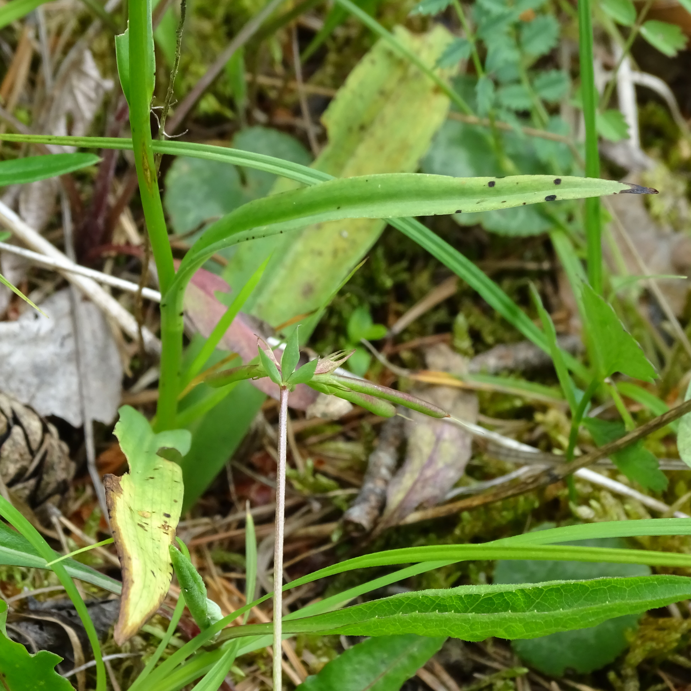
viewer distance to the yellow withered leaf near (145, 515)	18 cm
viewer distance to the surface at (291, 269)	27 cm
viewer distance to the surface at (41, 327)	26 cm
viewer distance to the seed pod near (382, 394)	19 cm
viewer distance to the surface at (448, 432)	26 cm
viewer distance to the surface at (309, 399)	22 cm
